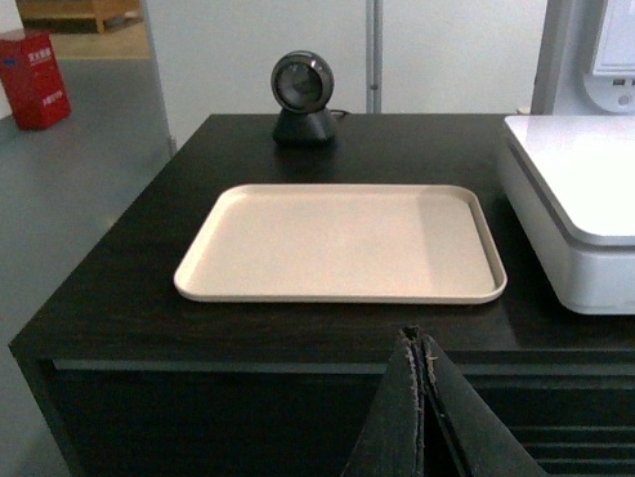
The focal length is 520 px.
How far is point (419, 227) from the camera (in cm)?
56.2
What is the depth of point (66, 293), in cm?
46.8
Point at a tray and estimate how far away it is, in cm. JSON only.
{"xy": [394, 244], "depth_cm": 53.2}
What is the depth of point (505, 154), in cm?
59.7
